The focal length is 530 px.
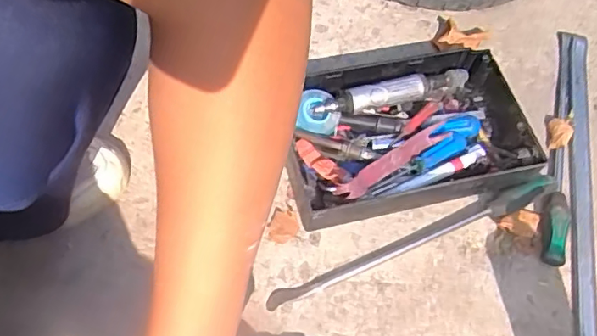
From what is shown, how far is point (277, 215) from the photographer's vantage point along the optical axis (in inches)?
24.50

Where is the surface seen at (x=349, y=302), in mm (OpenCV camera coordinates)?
(57, 148, 586)

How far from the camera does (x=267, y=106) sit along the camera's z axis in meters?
0.244

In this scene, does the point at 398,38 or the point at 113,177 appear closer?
the point at 113,177

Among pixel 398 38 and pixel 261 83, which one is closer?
pixel 261 83

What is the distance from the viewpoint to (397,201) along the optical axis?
0.597m

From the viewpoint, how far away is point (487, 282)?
1.970 ft

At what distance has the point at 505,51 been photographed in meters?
0.741

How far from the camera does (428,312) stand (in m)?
0.587

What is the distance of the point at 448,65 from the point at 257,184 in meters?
0.482

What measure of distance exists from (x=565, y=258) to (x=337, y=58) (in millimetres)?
379

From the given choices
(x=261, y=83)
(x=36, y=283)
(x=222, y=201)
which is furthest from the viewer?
(x=36, y=283)

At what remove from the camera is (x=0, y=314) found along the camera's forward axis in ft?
1.795

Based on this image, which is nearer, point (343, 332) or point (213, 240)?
point (213, 240)

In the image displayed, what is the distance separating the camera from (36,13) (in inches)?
8.17

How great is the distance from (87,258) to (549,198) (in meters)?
0.536

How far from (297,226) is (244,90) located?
399 millimetres

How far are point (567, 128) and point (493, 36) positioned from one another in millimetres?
163

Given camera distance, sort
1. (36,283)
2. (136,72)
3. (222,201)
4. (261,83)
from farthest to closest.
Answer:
(136,72) > (36,283) > (222,201) > (261,83)

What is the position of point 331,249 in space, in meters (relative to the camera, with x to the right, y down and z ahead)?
(0.038, 0.094, 0.611)

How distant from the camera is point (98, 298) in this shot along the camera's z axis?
1.859 feet

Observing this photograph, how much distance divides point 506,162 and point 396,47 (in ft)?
0.760

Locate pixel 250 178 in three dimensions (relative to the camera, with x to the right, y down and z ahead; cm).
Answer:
(-2.3, 0.5, 25.9)
